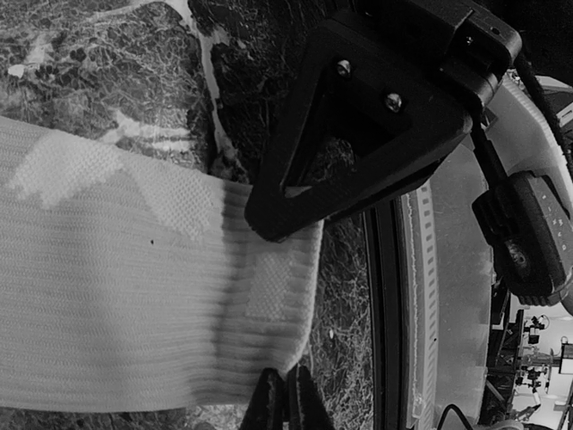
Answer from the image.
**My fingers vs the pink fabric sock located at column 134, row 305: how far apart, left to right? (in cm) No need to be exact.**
Left 5 centimeters.

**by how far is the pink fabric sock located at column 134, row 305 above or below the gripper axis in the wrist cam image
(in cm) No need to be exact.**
Up 3 centimeters.

